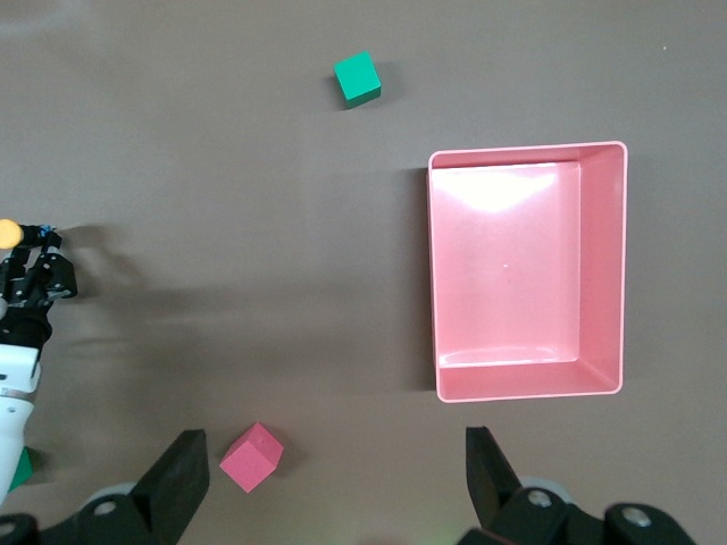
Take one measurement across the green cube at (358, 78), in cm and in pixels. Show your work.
True size ≈ 4.8 cm
Edge pixels: (341, 86), (376, 72)
Apparent size = √((376 − 341)² + (86 − 72)²) = 38 px
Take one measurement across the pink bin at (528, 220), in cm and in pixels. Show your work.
True size ≈ 25.0 cm
Edge pixels: (432, 275), (624, 268)
Apparent size = √((624 − 432)² + (275 − 268)²) = 192 px
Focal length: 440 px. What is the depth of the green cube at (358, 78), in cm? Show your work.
Distance = focal length × true size ÷ apparent size = 440 × 4.8 ÷ 38 = 55.6 cm
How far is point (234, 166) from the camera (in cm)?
63.5
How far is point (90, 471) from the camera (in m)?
0.706
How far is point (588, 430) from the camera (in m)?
0.684
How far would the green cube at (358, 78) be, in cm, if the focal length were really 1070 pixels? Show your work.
Distance = focal length × true size ÷ apparent size = 1070 × 4.8 ÷ 38 = 135.2 cm
